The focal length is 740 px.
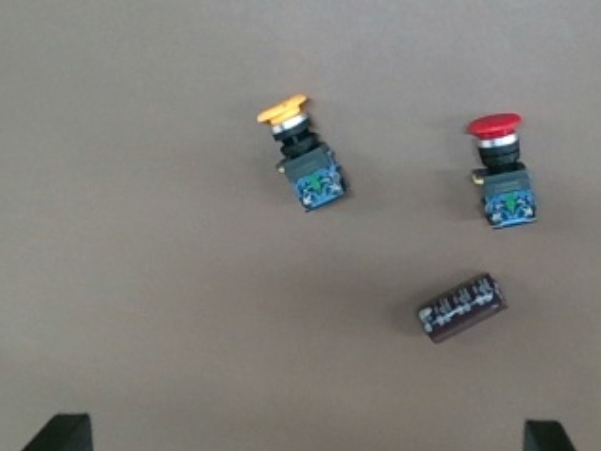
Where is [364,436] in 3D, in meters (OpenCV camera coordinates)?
(0.053, 0.169, 0.600)

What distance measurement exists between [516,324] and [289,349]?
0.587 feet

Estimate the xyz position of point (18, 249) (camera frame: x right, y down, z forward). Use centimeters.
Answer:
(-22.5, 1.8, 60.9)

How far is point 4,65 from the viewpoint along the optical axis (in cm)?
57.5

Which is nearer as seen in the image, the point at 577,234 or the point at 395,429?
the point at 577,234

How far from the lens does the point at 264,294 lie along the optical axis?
586mm

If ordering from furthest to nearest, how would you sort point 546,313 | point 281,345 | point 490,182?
point 281,345 → point 546,313 → point 490,182

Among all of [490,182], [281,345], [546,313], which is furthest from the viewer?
[281,345]

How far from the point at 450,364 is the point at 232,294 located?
0.18 metres

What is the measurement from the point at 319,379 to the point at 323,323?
0.05m

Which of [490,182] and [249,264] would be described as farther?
[249,264]

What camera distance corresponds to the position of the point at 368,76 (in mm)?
535

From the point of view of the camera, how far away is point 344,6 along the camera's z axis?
20.73 inches

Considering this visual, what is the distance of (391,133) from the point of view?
1.779 ft

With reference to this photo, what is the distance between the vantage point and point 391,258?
56.4cm

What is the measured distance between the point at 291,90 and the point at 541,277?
0.24 metres

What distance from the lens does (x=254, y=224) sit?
1.883 feet

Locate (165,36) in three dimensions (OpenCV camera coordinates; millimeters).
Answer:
(-100, -142, 552)

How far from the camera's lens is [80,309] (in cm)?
61.2

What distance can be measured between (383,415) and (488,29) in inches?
12.27

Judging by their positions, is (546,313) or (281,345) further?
(281,345)

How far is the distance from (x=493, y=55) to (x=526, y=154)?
7.7 cm

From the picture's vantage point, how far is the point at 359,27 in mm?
528
